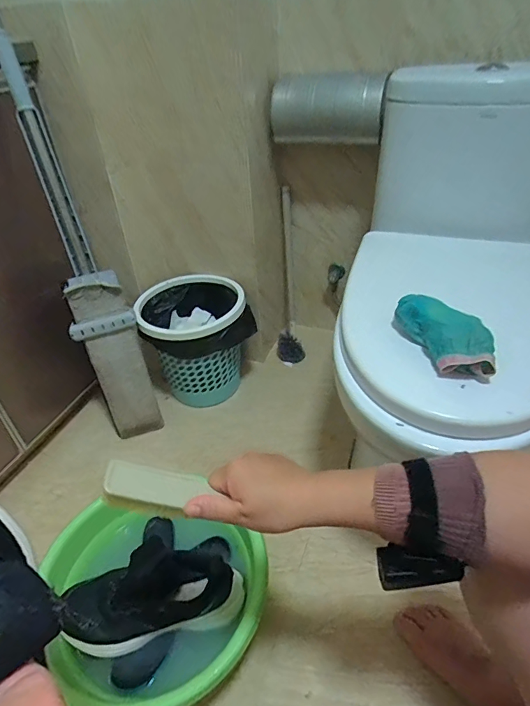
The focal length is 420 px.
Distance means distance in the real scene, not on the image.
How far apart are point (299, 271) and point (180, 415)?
1.706 feet

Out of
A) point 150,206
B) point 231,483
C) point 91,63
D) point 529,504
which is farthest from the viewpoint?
point 150,206

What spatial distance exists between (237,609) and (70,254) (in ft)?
2.444

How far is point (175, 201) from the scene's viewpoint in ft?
3.195

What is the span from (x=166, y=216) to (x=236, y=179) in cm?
18.9

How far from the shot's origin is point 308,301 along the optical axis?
1.263 meters

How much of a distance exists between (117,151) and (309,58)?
543 millimetres

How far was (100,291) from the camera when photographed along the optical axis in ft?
2.967

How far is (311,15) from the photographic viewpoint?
0.940 m

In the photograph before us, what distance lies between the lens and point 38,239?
85.2 centimetres

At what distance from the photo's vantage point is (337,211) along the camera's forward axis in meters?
1.104

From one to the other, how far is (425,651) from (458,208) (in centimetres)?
99.7

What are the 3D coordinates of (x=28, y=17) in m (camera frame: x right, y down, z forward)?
(-0.412, -0.584, 0.737)

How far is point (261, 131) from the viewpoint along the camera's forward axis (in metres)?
0.939

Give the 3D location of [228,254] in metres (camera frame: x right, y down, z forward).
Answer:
(-0.090, -0.245, 1.051)

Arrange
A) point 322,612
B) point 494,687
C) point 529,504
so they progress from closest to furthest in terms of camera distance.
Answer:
point 529,504
point 494,687
point 322,612

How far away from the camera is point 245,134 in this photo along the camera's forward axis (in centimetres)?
88.7

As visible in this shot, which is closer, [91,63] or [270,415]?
[91,63]

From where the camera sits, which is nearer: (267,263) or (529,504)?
(529,504)

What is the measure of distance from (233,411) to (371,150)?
684mm

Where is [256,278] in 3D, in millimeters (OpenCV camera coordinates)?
(-22, -192, 1092)

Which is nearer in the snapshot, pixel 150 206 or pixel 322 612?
pixel 322 612

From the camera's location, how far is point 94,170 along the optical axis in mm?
913
